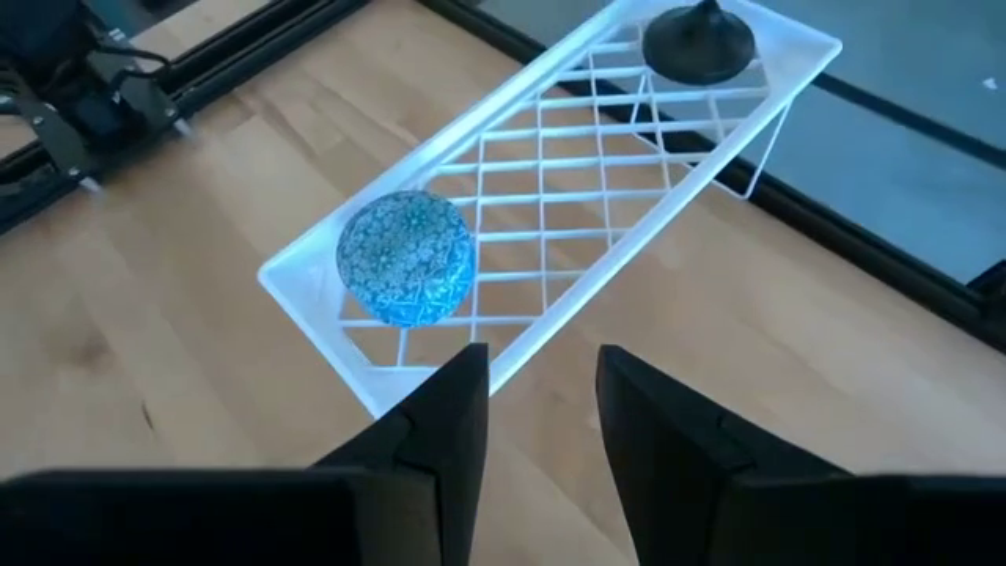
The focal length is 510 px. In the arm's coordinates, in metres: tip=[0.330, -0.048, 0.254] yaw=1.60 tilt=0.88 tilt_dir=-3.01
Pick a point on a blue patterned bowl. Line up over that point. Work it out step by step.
Blue patterned bowl: pixel (406, 255)
Where the gripper would land: (565, 504)
Offset right in the image ≈ -0.064 m
Offset up in the image ≈ 0.084 m
Image right, in the arm's axes = (cos(yaw), sin(yaw)) = (cos(1.60), sin(1.60)) = (-0.029, 1.000)
Image up, in the arm's axes = (-sin(yaw), cos(yaw)) = (-1.000, -0.029)
Move = offset right × image right + offset up × image up = -0.064 × (-0.029, 1.000) + 0.084 × (-1.000, -0.029) = (-0.082, -0.066) m
Target = tip + move = (0.330, -0.048) + (-0.082, -0.066) = (0.248, -0.114) m
Length of the move = √((-0.082)² + (-0.066)²) = 0.105 m
Already lined up (within 0.02 m)? 0.105 ≥ 0.02, so no
